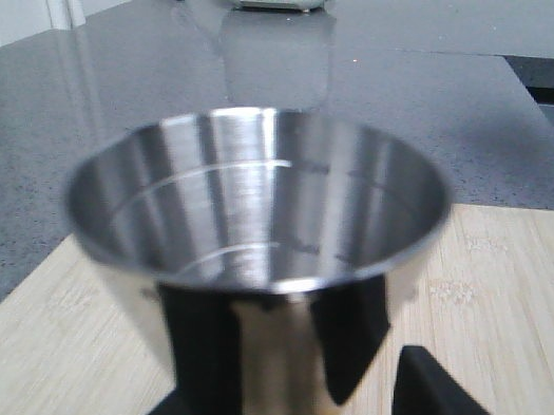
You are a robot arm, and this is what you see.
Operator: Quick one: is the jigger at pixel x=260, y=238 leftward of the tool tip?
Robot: Yep
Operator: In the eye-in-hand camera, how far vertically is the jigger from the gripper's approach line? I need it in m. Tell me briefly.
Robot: Target offset 0.037 meters up.
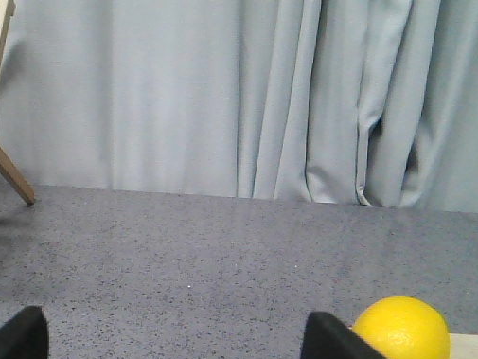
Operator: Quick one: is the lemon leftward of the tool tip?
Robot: Nope
